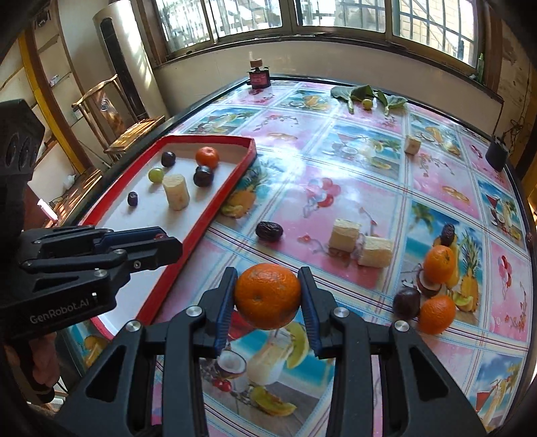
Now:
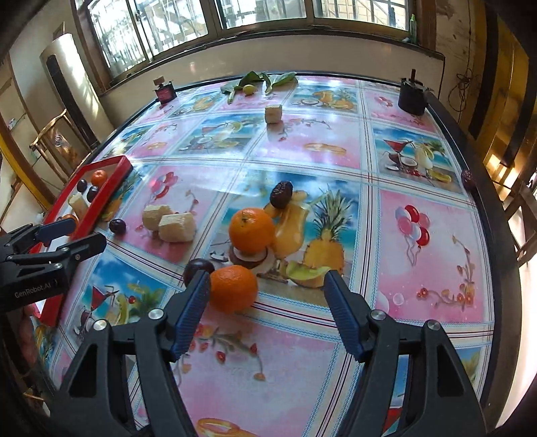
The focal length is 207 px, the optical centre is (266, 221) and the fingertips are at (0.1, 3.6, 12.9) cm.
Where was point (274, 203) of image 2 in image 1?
[444, 241]
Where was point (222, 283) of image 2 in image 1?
[441, 311]
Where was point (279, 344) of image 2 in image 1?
[447, 353]
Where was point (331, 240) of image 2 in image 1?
[472, 276]
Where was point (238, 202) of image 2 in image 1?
[413, 233]
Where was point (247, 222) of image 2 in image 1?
[449, 260]
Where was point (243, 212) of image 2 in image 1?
[446, 251]
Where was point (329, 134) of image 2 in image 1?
[454, 180]
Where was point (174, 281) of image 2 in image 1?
[371, 308]
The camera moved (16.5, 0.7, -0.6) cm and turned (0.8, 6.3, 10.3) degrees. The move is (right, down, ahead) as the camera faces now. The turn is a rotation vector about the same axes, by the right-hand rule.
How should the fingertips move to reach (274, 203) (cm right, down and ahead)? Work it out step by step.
In image 1: (444, 241)
Lens distortion: too large to triangulate
Estimated depth ≈ 18.3 cm
Right of the camera = (x - centre x) × depth / focal length = (274 - 266) × 18.3 / 207 = 0.7 cm
Down from the camera = (y - centre y) × depth / focal length = (203 - 221) × 18.3 / 207 = -1.6 cm
Offset = (right, down, depth) - fingertips = (0.7, -1.6, 18.3) - (0.1, 3.6, 12.9) = (0.6, -5.2, 5.4) cm
Between the fingers? no
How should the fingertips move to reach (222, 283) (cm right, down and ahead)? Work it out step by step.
In image 1: (441, 311)
Lens distortion: too large to triangulate
Estimated depth ≈ 12.4 cm
Right of the camera ≈ -2.8 cm
Down from the camera ≈ 3.9 cm
Offset = (right, down, depth) - fingertips = (-2.8, 3.9, 12.4) - (0.1, 3.6, 12.9) = (-2.9, 0.3, -0.5) cm
Between the fingers? maybe
